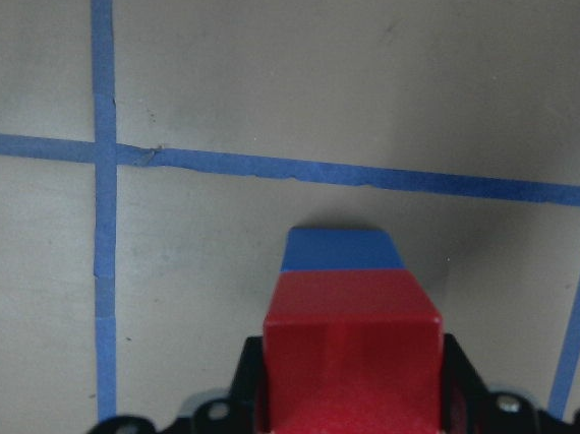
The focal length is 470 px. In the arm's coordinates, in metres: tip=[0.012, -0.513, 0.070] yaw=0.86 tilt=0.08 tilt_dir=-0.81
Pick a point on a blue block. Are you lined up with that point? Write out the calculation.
Blue block: pixel (341, 249)
Spot straight below the gripper: (349, 363)
Offset right in the picture: about 0.000 m
Offset up in the picture: about 0.026 m
Picture right, in the arm's axes = (cos(yaw), sin(yaw)) = (cos(0.86), sin(0.86)) = (0.652, 0.758)
Picture up, in the arm's axes = (-sin(yaw), cos(yaw)) = (-0.758, 0.652)
Move = offset right * picture right + offset up * picture up = 0.000 * (0.652, 0.758) + 0.026 * (-0.758, 0.652) = (-0.020, 0.017) m
Goal = tip + move = (0.012, -0.513) + (-0.020, 0.017) = (-0.008, -0.496) m
Distance to move = sqrt((-0.020)^2 + 0.017^2) = 0.026 m
Lined up (within 0.02 m)? 0.026 >= 0.02, so no
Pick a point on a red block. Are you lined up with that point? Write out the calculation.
Red block: pixel (352, 336)
Spot straight below the gripper: (349, 363)
Offset right in the picture: about 0.000 m
Offset up in the picture: about 0.021 m
Picture right, in the arm's axes = (cos(yaw), sin(yaw)) = (cos(0.86), sin(0.86)) = (0.652, 0.758)
Picture up, in the arm's axes = (-sin(yaw), cos(yaw)) = (-0.758, 0.652)
Move = offset right * picture right + offset up * picture up = 0.000 * (0.652, 0.758) + 0.021 * (-0.758, 0.652) = (-0.016, 0.014) m
Goal = tip + move = (0.012, -0.513) + (-0.016, 0.014) = (-0.004, -0.499) m
Distance to move = sqrt((-0.016)^2 + 0.014^2) = 0.021 m
Lined up (within 0.02 m)? 0.021 >= 0.02, so no
